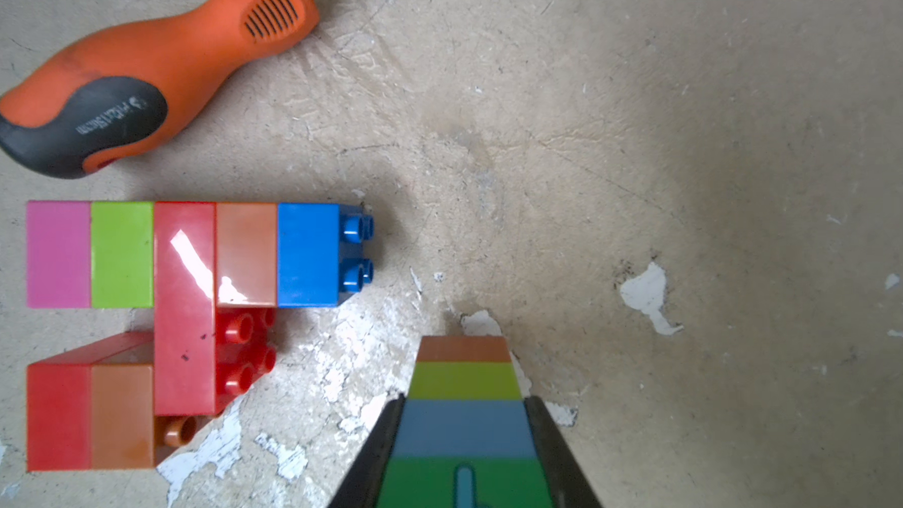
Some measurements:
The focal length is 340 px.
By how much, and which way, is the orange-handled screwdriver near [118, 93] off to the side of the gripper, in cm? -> Best guess: 10.9 centimetres to the left.
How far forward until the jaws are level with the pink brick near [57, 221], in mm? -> 31 millimetres more.
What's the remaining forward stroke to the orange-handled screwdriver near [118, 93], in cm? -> 5.0 centimetres more.
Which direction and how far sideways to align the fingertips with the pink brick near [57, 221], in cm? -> Approximately 12.6 centimetres to the left.
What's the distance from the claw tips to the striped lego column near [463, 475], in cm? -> Looks like 3.2 centimetres.
